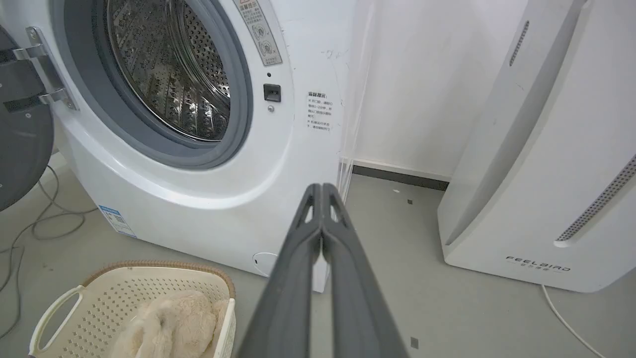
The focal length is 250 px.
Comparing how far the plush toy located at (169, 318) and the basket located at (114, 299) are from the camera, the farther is the basket.
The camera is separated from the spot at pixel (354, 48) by 0.264m.
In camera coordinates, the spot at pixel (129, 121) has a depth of 0.466m.
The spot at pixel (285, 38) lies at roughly 0.259m from the camera.
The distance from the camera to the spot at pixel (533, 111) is 0.408m.
